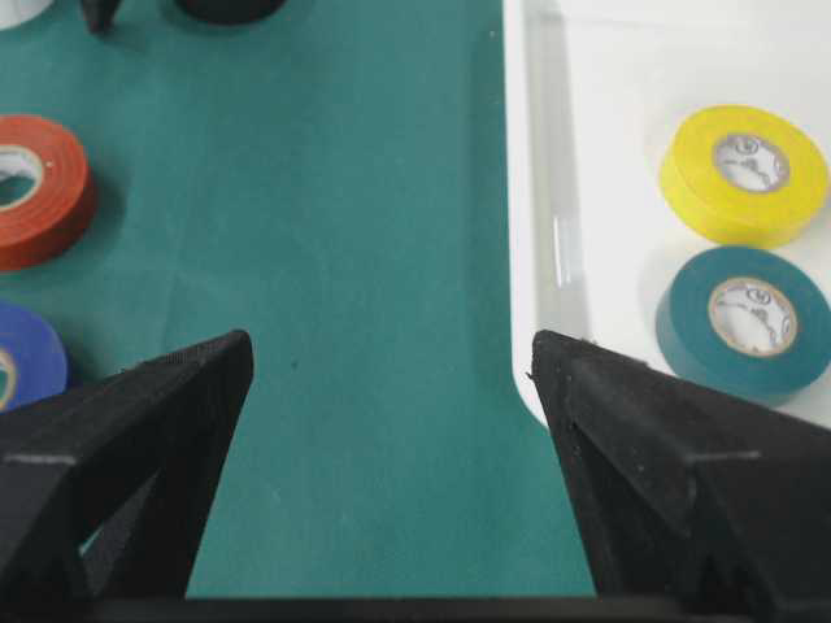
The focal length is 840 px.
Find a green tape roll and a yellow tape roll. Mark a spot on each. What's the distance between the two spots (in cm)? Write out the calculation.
Green tape roll: pixel (743, 323), depth ≈ 35.9 cm
Yellow tape roll: pixel (743, 175), depth ≈ 39.7 cm
Difference across the image ≈ 7.1 cm
Depth difference = 39.7 − 35.9 = 3.8 cm
Total distance = √(difference across the image² + depth difference²) = √(7.1² + 3.8²) = 8.1 cm
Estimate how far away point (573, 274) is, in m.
0.378
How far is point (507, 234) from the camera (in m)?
0.387
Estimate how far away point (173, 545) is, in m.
0.121
